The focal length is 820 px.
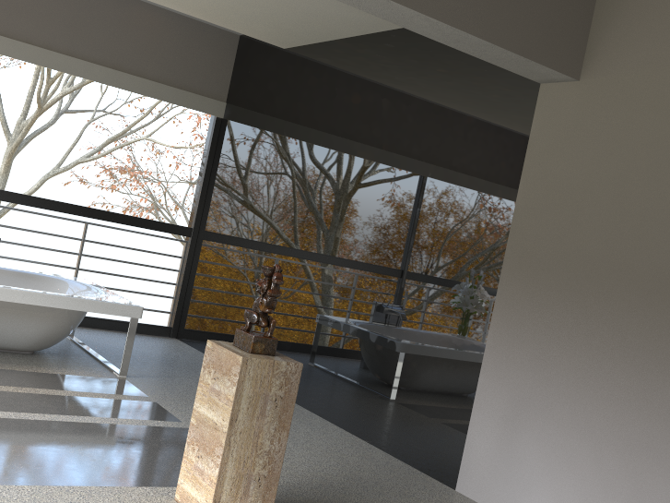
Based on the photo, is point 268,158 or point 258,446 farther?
point 268,158

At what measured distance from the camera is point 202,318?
24.6 feet

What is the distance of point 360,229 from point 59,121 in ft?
14.8

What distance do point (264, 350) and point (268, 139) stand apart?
3938mm

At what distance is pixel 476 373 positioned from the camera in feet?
15.2

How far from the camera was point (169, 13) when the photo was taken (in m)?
7.45

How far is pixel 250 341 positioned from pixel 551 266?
1.79 m

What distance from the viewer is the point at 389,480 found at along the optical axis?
451 cm

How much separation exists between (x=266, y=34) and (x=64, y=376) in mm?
3190

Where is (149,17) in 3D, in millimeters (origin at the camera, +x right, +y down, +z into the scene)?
(-1683, -2118, 7350)

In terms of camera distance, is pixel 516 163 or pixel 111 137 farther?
pixel 111 137

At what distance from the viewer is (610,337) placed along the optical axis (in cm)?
395

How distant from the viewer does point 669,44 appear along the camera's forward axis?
13.0 ft

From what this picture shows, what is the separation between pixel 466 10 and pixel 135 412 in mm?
2895

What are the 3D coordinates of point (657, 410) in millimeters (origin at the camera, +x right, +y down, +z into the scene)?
(1432, 704, 3690)

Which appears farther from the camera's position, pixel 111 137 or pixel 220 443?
pixel 111 137

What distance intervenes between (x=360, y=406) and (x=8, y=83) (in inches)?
213

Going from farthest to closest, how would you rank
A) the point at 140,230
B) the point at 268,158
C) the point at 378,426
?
the point at 140,230, the point at 268,158, the point at 378,426

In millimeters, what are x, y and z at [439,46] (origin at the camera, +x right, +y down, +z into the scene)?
(680, -1338, 5360)

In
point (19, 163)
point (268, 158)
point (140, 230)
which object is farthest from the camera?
point (140, 230)

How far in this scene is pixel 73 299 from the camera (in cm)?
538

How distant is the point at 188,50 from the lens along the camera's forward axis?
7.59m

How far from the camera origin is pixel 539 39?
4163 mm
